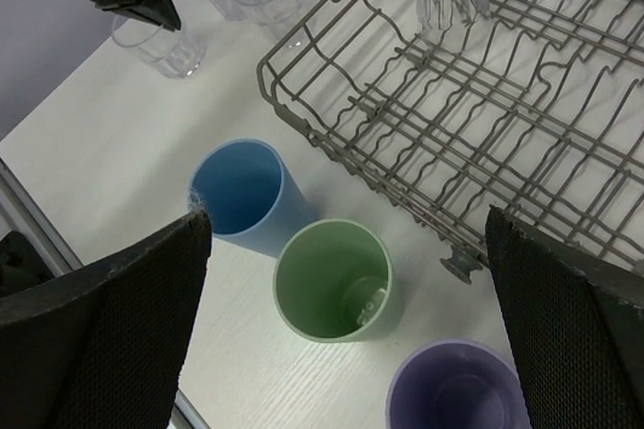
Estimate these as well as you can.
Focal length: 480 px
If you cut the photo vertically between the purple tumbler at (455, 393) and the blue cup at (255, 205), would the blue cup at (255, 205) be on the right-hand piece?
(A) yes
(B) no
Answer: (B) no
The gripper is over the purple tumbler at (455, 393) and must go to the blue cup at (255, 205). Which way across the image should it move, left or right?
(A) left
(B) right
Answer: (A) left
